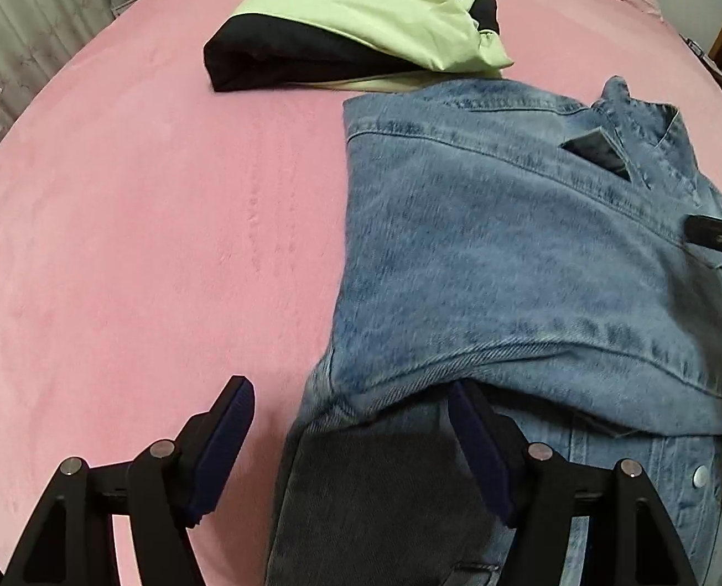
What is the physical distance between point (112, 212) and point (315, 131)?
165mm

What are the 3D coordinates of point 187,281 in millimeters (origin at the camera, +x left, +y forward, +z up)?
(100, 180, 7)

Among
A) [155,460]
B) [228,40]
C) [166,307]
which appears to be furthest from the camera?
[228,40]

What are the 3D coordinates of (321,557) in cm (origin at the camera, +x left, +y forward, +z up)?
(1.7, 12.1, -12.1)

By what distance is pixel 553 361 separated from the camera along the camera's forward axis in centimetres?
14.2

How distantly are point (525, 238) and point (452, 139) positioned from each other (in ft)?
0.270

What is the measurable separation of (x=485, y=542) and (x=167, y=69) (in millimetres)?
493

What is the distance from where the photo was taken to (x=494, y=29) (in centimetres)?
22.3

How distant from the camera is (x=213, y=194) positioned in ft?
0.671

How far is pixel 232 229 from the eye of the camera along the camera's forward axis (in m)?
0.193

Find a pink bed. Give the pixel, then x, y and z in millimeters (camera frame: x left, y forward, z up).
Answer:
(128,252), at (154, 188, 27)

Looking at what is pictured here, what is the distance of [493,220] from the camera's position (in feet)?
0.588

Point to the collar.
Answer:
[643,125]

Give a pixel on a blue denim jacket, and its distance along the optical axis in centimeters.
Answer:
(504, 275), 16.4 centimeters

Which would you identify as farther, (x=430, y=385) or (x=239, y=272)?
(x=239, y=272)

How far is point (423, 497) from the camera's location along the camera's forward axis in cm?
13.5

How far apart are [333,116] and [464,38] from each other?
0.400 ft

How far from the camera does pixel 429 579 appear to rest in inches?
4.66

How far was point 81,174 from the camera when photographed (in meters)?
0.222

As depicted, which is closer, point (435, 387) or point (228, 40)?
point (435, 387)
